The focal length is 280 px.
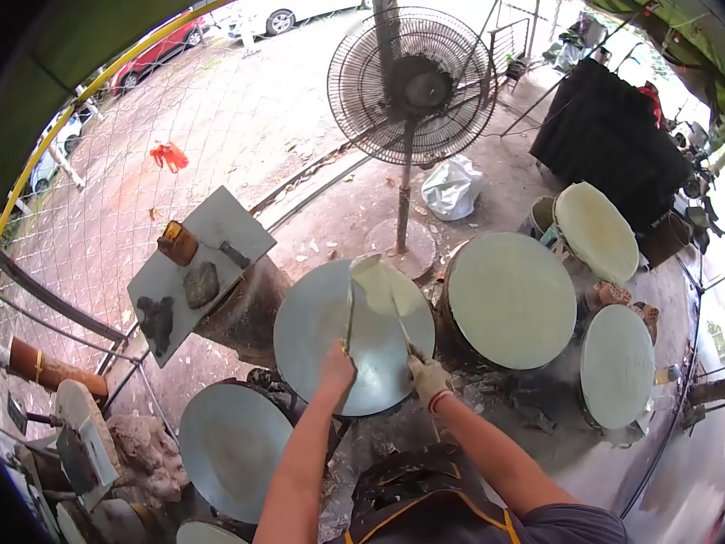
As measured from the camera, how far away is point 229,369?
141.2cm

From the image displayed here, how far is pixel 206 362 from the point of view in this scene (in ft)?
4.695

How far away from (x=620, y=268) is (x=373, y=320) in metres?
0.837

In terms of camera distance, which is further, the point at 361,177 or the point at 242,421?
the point at 361,177

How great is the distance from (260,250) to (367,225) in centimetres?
116.9

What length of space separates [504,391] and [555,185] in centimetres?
180.1

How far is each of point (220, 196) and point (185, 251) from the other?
228mm

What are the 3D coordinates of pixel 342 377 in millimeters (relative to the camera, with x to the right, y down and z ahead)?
(-42, 205, 516)

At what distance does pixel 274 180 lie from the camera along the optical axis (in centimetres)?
210.1

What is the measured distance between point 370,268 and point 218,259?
1.320ft

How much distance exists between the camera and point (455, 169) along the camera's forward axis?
1682 millimetres

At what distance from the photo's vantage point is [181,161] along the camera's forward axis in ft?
4.396

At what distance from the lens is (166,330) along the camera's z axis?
1.912 feet

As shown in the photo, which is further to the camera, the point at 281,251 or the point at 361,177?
the point at 361,177

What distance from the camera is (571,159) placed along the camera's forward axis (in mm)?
1540

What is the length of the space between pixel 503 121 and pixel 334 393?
121.03 inches

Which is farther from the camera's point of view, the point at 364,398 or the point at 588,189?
the point at 588,189

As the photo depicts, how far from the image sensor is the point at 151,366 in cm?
142.8

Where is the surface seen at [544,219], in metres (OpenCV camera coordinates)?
(0.968, -0.288, 1.238)

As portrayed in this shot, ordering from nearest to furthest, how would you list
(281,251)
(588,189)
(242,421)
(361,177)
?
(242,421) → (588,189) → (281,251) → (361,177)

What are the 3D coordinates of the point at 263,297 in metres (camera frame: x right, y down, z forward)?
(-0.298, 0.076, 0.793)

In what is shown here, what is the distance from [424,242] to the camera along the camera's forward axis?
1676 millimetres

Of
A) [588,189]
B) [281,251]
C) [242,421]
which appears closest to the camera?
[242,421]
